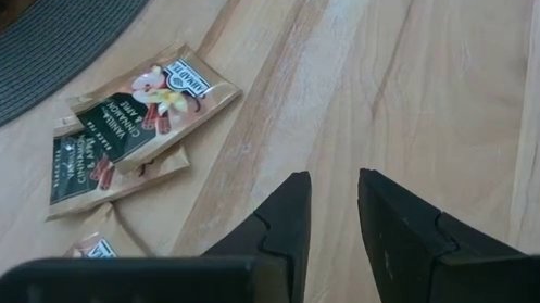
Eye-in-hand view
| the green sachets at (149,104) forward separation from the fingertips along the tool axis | 8.6 cm |
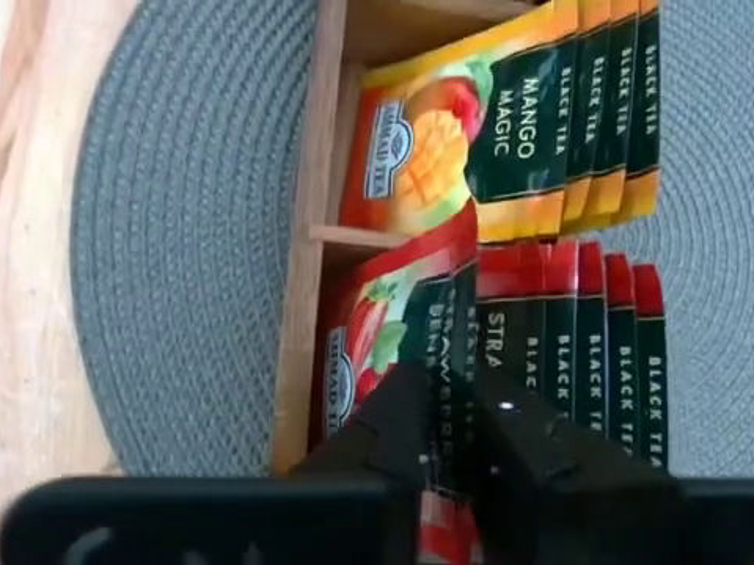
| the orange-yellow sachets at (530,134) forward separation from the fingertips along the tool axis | 3.0 cm |
